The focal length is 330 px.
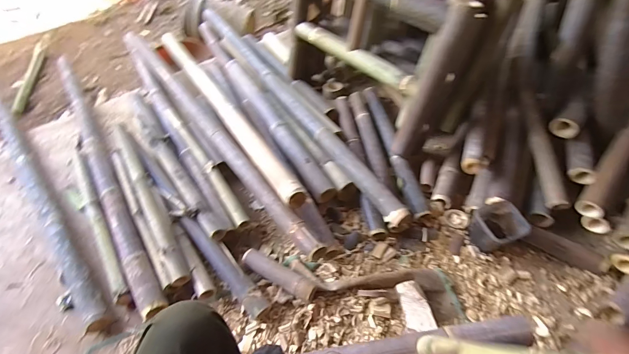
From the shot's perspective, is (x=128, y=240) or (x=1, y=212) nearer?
(x=128, y=240)

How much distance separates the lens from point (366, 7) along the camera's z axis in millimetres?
1064

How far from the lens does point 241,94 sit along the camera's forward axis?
1.375 meters

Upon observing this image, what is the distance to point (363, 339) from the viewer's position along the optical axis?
0.835 meters

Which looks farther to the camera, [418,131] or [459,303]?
[418,131]

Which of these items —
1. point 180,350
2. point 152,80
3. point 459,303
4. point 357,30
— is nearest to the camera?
point 180,350

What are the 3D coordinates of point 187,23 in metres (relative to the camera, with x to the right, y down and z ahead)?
(-0.744, -0.903, 1.952)

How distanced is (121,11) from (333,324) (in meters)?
2.611

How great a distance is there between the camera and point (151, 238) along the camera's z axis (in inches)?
37.59

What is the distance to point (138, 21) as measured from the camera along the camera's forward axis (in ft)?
7.564

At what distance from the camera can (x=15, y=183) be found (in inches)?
46.62

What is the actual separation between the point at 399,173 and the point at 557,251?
0.496m

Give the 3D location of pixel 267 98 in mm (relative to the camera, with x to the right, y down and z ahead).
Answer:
(-186, -313, 1315)

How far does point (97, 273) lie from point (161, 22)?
1959 millimetres

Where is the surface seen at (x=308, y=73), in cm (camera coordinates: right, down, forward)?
(-2.6, -46.5, 147.8)

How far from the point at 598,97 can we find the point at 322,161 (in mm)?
876

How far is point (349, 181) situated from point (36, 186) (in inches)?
41.97

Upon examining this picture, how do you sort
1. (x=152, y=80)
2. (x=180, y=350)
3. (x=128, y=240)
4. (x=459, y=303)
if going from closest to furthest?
1. (x=180, y=350)
2. (x=459, y=303)
3. (x=128, y=240)
4. (x=152, y=80)

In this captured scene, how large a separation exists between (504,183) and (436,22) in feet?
1.678

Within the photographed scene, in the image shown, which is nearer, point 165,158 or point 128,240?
point 128,240

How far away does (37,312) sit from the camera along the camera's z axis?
90.6 cm

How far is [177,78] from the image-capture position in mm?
1572

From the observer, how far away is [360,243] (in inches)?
38.93
